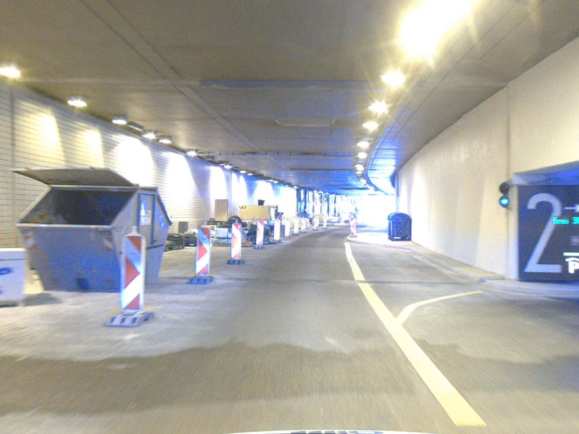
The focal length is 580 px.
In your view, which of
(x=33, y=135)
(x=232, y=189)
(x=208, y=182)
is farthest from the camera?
(x=232, y=189)

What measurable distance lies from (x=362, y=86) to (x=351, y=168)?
25781mm

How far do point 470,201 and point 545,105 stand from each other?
20.0 feet

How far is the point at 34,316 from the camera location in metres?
8.59

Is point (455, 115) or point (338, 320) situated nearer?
point (338, 320)

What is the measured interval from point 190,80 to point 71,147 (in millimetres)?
5487

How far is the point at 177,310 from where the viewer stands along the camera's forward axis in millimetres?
9250

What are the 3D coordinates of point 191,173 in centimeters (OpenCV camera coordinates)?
(-523, -221, 3136)

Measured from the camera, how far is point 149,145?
2464cm

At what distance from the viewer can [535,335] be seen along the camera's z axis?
25.0ft

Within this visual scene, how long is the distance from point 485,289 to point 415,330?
194 inches

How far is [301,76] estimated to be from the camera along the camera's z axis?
13.1 meters

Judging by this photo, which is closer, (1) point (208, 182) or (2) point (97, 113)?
(2) point (97, 113)

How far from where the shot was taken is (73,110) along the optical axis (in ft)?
56.4

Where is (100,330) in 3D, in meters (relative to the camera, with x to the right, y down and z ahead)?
(-2.47, 1.41, 7.70)

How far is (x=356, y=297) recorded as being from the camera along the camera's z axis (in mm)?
10966

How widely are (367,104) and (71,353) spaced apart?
37.8 feet

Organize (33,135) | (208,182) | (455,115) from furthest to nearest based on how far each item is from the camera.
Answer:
(208,182) → (455,115) → (33,135)

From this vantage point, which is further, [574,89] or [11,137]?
[11,137]

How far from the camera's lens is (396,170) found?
4065cm

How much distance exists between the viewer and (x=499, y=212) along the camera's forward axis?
47.0 feet

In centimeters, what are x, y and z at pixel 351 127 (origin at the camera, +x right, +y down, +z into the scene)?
(218, -301, 2058)

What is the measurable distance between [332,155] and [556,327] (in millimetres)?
21792
